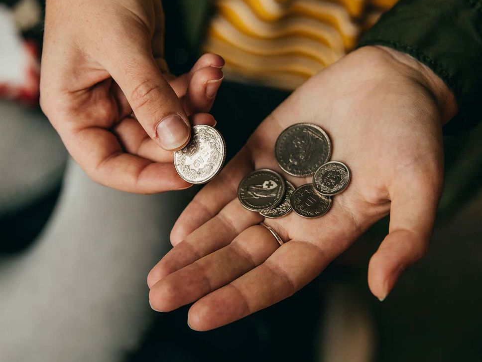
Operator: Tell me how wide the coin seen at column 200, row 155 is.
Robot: around 2.7 cm
